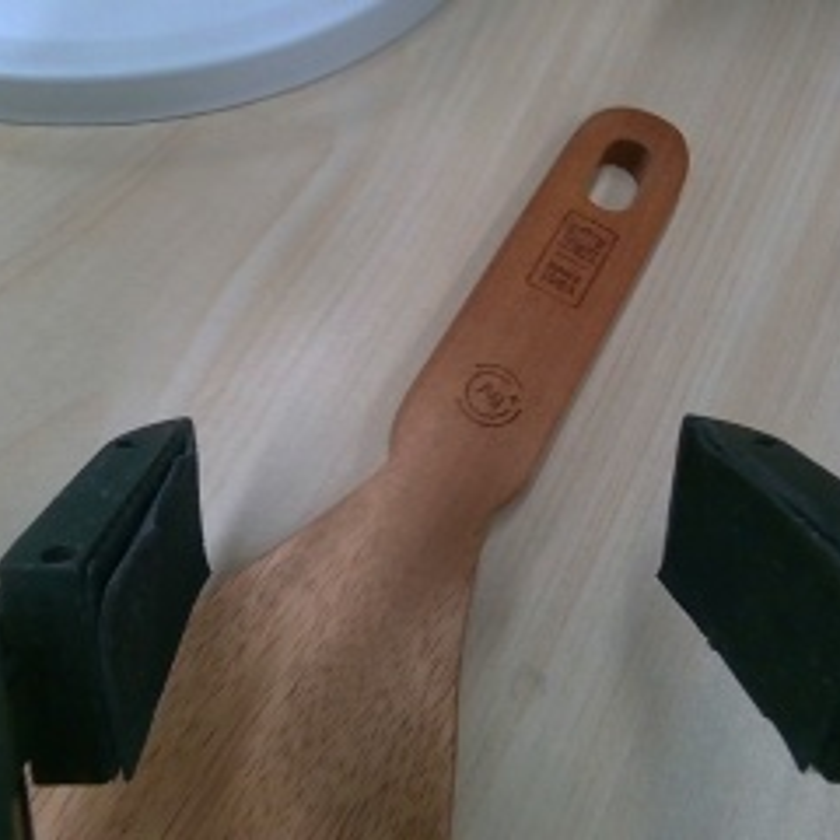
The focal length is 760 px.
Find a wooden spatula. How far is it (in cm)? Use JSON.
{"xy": [306, 722], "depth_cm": 11.3}
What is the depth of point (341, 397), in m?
0.14
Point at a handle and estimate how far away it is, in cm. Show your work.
Pixel: (502, 376)
Edge pixels: (488, 273), (602, 334)
Size in pixels = sqrt((602 - 488)^2 + (334 - 273)^2) = 129 px
True size ≈ 2.4 cm
Depth = focal length * true size / size in pixels = 760 * 2.4 / 129 = 14.1 cm
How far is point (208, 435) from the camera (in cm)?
13.2
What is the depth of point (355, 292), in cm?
14.5
